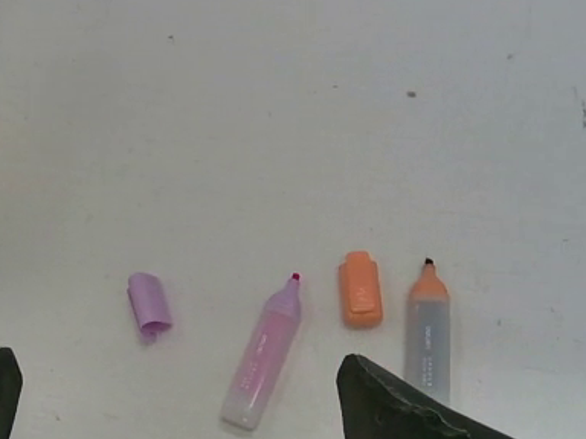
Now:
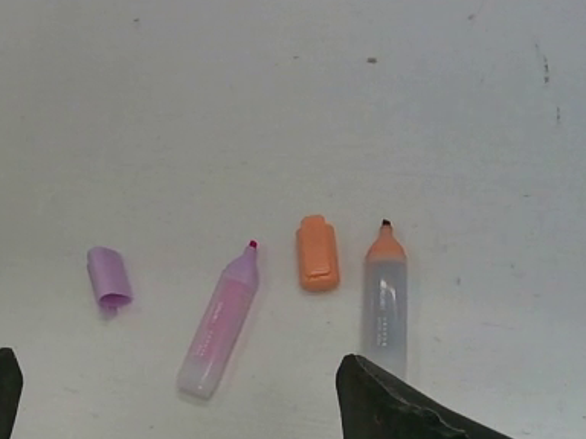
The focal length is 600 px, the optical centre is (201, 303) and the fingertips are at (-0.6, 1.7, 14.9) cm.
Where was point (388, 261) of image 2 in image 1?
[431, 300]
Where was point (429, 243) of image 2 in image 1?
[471, 283]
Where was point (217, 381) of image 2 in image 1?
[260, 413]
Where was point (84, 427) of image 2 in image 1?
out of view
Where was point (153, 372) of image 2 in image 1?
[195, 402]
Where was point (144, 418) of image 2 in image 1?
out of view
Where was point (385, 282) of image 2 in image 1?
[430, 323]
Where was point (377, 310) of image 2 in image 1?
[422, 350]
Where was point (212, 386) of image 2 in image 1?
[257, 418]
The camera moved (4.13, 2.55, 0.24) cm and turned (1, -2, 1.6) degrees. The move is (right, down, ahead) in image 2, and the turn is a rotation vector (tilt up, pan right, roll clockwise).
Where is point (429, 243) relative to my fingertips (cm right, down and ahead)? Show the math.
Same point in image 1: (471, 283)
Lens distortion: small
Corrected for the turn = (471, 283) rotated by (-1, 2, -1.6) degrees = (496, 285)
Shift in x = 496 − 429 = 67 px
Pixels from centre = 496 − 201 = 295 px
Depth = (focal length × move right − pixels from centre × move ahead) / shift = (600 × 4.13 − 295 × 0.24) / 67 = (2478 − 70.8) / 67 = 2407.2 / 67 = 35.9 cm
Right of the camera = (x − centre x) × depth / focal length = (429 − 201) × 35.9 / 600 = 13.6 cm
Down from the camera = (y − centre y) × depth / focal length = (243 − 303) × 35.9 / 600 = -3.6 cm
From the fingertips = (right, down, depth) − fingertips = (13.6, -3.6, 35.9) − (-0.6, 1.7, 14.9) = (14.2, -5.3, 21.0) cm
Between the fingers? no
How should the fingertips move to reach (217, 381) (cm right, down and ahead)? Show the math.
Same point in image 1: (260, 413)
Lens distortion: small
Corrected for the turn = (260, 413) rotated by (-1, 2, -1.6) degrees = (285, 422)
Shift in x = 285 − 217 = 68 px
Pixels from centre = 285 − 201 = 84 px
Depth = (focal length × move right − pixels from centre × move ahead) / shift = (600 × 4.13 − 84 × 0.24) / 68 = (2478 − 20.16) / 68 = 2457.84 / 68 = 36.1 cm
Right of the camera = (x − centre x) × depth / focal length = (217 − 201) × 36.1 / 600 = 1.0 cm
Down from the camera = (y − centre y) × depth / focal length = (381 − 303) × 36.1 / 600 = 4.7 cm
From the fingertips = (right, down, depth) − fingertips = (1.0, 4.7, 36.1) − (-0.6, 1.7, 14.9) = (1.6, 3.0, 21.2) cm
Between the fingers? no
